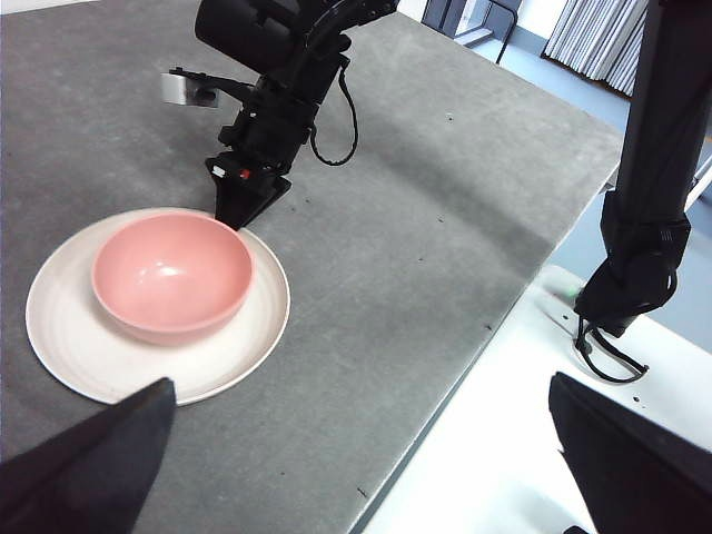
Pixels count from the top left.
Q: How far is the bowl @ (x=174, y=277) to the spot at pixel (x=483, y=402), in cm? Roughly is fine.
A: Estimated: 31 cm.
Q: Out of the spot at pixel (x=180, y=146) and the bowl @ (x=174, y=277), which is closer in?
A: The bowl @ (x=174, y=277), I think.
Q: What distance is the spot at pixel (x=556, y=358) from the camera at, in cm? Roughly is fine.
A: Close to 51 cm.
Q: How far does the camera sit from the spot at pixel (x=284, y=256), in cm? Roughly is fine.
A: It's 53 cm away.
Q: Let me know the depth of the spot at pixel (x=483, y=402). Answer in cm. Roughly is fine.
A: I'd say 46 cm.
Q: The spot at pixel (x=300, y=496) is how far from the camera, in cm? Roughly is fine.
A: Looks like 37 cm.
